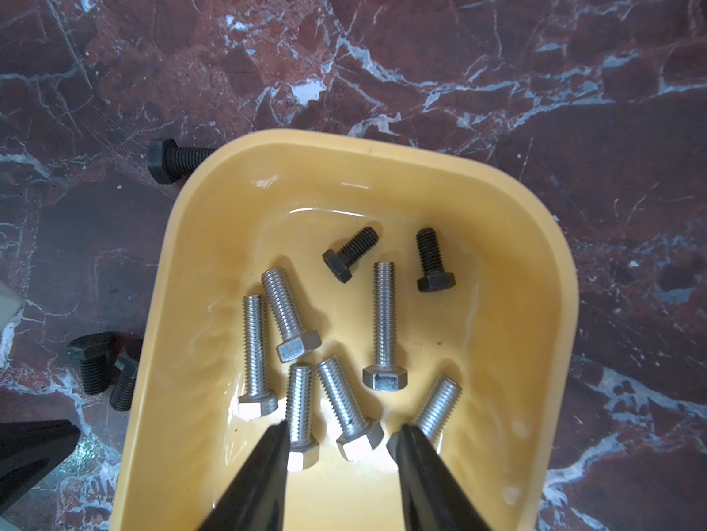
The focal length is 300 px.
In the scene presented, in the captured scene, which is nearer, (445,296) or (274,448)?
(274,448)

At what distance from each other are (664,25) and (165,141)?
0.288 metres

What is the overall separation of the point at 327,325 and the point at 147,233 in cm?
13.5

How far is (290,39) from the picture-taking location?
0.621 feet

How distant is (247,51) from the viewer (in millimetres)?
192

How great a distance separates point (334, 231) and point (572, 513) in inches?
7.90

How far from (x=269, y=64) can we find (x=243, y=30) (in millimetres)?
28

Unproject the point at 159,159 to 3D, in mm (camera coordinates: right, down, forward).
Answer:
(-114, -58, 171)

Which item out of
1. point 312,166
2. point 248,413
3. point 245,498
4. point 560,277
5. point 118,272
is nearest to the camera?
point 245,498

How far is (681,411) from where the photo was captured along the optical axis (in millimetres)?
168

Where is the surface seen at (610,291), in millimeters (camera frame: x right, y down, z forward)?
(143, 14, 172)

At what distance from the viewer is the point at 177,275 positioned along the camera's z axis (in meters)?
0.129

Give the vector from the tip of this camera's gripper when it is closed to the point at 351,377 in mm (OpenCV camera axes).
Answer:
(2, 12, 85)

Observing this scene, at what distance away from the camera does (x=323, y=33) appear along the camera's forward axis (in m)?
0.187

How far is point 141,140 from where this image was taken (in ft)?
0.647

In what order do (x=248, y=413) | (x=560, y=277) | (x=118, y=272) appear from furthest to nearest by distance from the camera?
(x=118, y=272)
(x=248, y=413)
(x=560, y=277)

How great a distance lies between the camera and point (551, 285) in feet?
0.377

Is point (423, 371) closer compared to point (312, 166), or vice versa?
point (312, 166)

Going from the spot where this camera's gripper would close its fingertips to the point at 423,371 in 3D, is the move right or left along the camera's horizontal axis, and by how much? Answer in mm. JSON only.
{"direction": "right", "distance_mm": 44}

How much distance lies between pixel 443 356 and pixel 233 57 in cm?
22.0

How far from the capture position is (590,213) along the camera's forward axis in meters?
0.173

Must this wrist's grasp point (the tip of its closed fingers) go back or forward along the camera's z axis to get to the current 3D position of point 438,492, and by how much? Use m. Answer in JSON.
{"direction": "back", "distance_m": 0.029}

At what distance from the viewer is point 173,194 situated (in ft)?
0.638

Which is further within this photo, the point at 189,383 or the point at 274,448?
the point at 189,383

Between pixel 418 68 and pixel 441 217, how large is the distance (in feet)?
0.289

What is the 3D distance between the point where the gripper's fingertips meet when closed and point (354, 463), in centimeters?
10.3

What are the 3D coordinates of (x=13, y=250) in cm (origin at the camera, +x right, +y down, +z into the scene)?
(-24.6, -1.0, 20.5)
